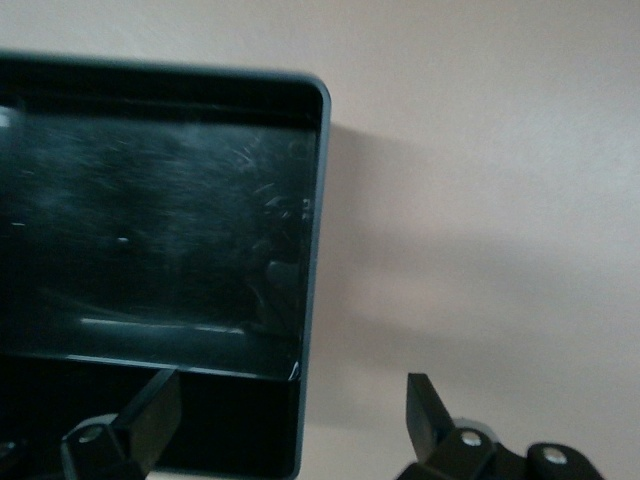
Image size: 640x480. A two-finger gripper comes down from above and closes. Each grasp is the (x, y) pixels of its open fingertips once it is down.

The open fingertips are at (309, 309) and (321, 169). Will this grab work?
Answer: Yes

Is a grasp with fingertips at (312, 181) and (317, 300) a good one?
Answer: Yes

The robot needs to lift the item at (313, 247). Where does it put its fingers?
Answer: [[292, 239], [337, 244]]

